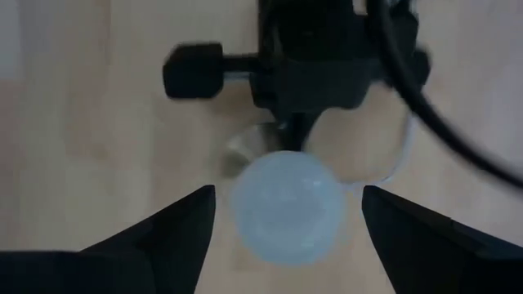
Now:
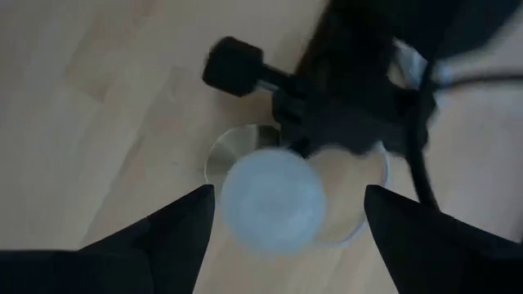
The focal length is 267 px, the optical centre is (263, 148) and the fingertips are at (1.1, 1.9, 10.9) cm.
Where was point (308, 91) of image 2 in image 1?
[271, 63]
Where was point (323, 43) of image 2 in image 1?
[265, 7]
